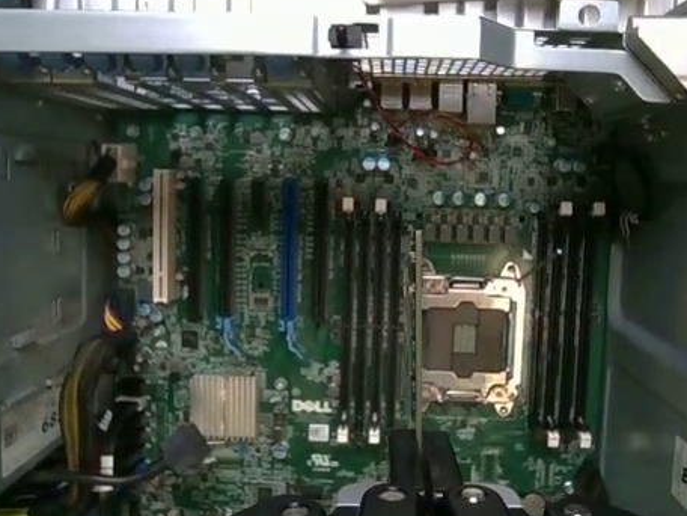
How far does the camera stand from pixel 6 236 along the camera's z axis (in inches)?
11.81

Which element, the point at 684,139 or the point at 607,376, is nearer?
the point at 684,139

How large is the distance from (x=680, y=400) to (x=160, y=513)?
13.37 inches

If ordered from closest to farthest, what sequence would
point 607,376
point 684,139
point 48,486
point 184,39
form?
point 184,39 → point 684,139 → point 48,486 → point 607,376

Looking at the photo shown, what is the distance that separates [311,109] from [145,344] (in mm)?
193

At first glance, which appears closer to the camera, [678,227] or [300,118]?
[678,227]

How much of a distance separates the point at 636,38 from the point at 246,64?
16.8 centimetres

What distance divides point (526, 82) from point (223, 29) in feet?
0.629

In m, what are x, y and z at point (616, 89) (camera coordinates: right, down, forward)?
(0.123, -0.076, 0.257)

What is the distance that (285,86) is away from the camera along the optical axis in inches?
10.90

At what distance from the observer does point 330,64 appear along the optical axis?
31.5cm

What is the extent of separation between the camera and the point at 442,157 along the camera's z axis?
1.243ft

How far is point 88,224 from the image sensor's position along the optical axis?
374 millimetres

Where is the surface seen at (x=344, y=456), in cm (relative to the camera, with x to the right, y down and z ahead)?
(0.1, 13.3, 40.8)

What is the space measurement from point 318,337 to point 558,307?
0.520ft

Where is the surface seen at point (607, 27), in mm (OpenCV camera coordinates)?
(109, -95, 233)

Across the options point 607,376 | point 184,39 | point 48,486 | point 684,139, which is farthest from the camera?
point 607,376

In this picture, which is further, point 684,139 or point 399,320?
point 399,320

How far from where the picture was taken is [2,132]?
0.949ft

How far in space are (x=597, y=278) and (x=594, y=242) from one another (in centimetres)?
2.4

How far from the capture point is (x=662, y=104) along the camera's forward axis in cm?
24.1

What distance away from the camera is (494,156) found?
0.376 meters

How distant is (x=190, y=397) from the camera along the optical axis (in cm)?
40.8
